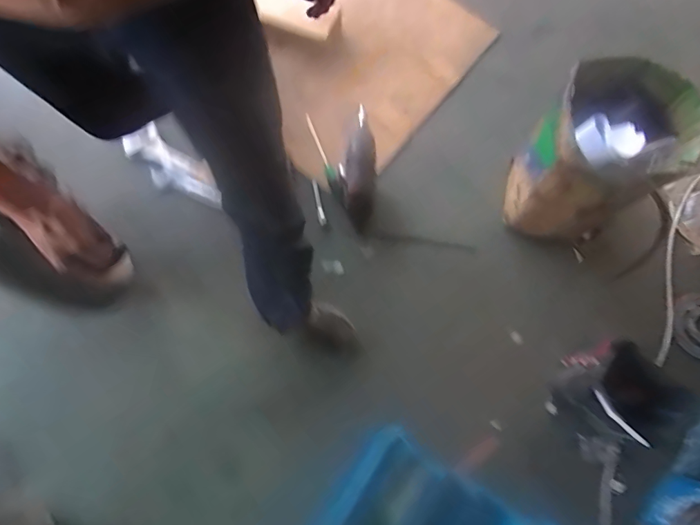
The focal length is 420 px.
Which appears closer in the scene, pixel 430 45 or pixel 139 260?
pixel 139 260

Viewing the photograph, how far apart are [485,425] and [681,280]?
2.185 ft

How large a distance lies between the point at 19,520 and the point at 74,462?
0.459 ft

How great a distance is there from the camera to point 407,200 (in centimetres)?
120.2

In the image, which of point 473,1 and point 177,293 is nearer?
point 177,293

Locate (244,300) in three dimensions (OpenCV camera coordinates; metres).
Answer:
(-0.276, 0.102, 1.145)

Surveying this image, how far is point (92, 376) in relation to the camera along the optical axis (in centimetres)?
107.4

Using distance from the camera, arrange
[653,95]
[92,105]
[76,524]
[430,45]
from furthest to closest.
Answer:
[430,45] > [76,524] > [653,95] > [92,105]

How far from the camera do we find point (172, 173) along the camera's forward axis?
1189 millimetres

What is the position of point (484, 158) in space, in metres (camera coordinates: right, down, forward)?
(0.384, -0.296, 1.153)

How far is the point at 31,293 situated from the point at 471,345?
94.0 cm

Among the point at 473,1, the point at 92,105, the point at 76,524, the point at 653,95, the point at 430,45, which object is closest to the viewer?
the point at 92,105

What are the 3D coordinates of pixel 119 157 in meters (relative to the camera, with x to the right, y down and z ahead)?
(-0.601, -0.279, 1.163)

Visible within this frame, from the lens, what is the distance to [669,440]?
2.617 ft

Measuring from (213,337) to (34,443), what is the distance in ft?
1.491

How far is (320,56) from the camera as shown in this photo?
3.919 ft

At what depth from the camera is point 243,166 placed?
62.4 centimetres

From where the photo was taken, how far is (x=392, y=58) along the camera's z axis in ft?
4.053

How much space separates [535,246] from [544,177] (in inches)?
9.80

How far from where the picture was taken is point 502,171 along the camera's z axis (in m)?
1.117

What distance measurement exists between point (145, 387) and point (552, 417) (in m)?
1.003

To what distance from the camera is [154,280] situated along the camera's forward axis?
1.110m

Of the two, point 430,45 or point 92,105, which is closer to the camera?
point 92,105
